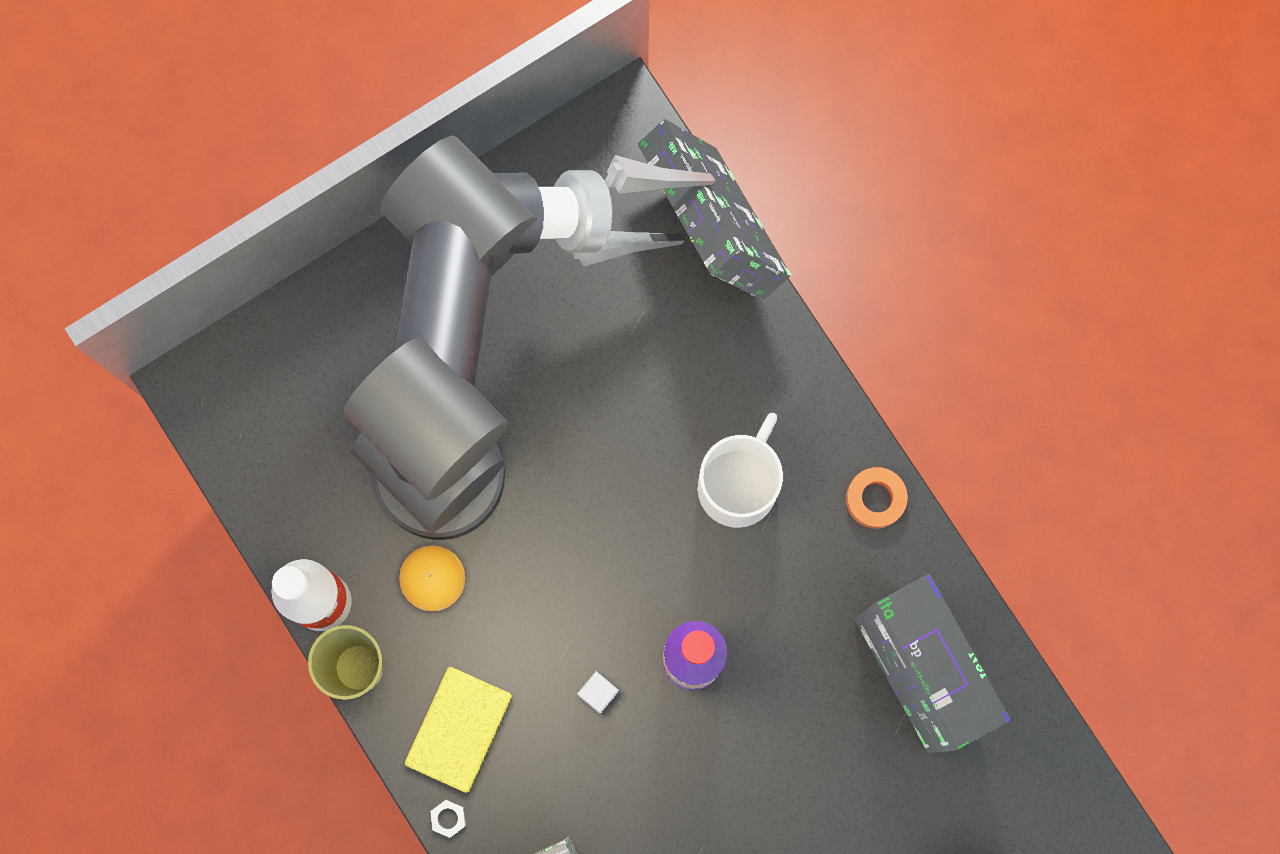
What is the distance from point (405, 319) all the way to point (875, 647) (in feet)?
1.93

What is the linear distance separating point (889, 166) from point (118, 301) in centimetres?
141.3

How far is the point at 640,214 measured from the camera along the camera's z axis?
8.055 ft

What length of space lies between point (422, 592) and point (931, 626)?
512 mm

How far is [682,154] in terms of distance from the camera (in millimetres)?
2340

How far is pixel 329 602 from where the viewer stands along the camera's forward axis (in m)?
2.25

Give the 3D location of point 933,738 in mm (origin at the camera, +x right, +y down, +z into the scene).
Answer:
(282, 300, 2274)

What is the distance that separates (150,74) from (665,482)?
4.320ft

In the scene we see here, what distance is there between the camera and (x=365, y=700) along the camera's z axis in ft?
7.81

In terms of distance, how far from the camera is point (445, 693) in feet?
7.73

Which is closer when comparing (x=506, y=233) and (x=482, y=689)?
(x=506, y=233)

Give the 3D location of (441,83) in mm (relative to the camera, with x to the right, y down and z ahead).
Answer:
(-282, -489, 3361)

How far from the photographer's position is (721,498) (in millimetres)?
2407

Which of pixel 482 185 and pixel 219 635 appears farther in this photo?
pixel 219 635

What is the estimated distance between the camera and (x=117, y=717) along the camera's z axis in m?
3.23

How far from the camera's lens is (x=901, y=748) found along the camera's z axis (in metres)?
2.37

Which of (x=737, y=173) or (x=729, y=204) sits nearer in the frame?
(x=729, y=204)
